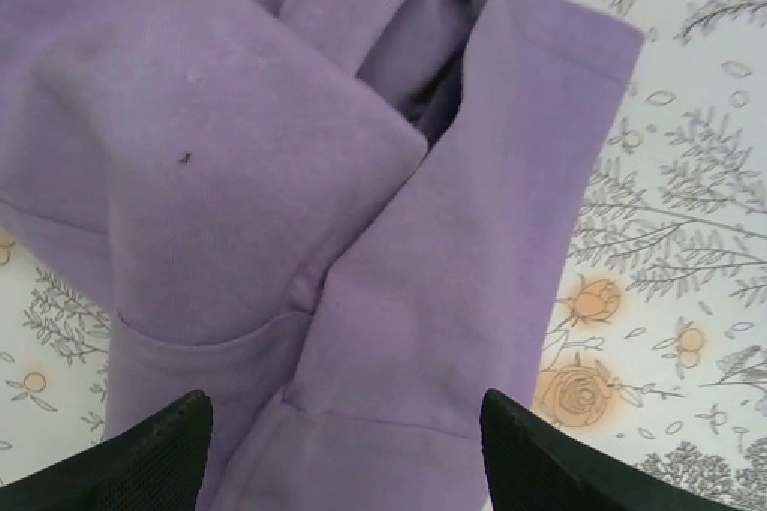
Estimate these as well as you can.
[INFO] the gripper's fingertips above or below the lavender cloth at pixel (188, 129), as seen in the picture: below
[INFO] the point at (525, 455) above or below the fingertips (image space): below
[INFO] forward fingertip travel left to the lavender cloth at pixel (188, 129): 4 cm
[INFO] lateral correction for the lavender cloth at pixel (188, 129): left
